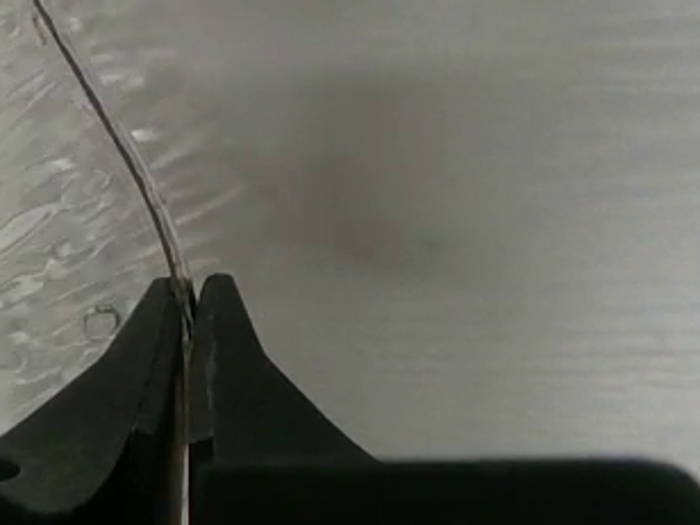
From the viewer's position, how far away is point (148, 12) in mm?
155

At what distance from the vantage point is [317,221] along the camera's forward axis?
6.50 inches

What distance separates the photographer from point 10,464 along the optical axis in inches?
2.85

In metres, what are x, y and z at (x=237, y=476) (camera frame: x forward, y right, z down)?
(0.034, -0.004, 0.008)

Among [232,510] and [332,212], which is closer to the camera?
[232,510]

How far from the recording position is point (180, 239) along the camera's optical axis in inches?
6.75

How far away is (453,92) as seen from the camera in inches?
5.96

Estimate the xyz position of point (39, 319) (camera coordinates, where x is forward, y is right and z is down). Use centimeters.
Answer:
(18.0, -6.4, 1.2)

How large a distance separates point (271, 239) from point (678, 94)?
7.3 cm

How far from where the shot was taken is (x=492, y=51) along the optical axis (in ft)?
0.48

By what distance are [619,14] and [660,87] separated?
0.01 m

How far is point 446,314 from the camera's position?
0.17 metres

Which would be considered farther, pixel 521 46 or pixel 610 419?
pixel 610 419

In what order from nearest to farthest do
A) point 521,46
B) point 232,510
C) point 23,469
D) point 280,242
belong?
1. point 232,510
2. point 23,469
3. point 521,46
4. point 280,242

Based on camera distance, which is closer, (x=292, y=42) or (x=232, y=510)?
(x=232, y=510)

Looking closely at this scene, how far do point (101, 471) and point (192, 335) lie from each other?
4.8cm

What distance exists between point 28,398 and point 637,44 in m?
0.14

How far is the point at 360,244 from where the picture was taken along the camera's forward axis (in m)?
0.17

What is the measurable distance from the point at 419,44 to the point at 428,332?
2.08 inches

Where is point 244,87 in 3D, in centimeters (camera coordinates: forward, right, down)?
(15.8, -1.9, -3.1)

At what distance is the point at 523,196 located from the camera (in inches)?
6.16

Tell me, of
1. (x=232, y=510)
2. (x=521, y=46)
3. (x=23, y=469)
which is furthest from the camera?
(x=521, y=46)

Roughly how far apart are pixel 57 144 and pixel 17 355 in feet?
0.16
